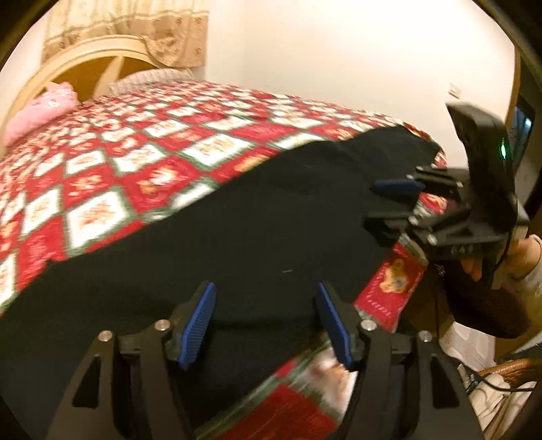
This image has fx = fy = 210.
How far from the red patterned quilt at column 102, row 189 is point column 165, row 334 (centimeters)? Reply in plain English.
The 3D distance between point column 165, row 334 and the red patterned quilt at column 102, row 189 comes to 25.0 cm.
Could you estimate how far point column 344, row 100 is from the camera (centimeters)? Reply in plain English.
From the lens, point column 344, row 100 is about 125.3 cm away.
Give me the range from the camera to point column 160, row 73. In centimeters, please. Reply in plain English.
Looking through the camera, point column 160, row 73 is about 104.1 cm away.
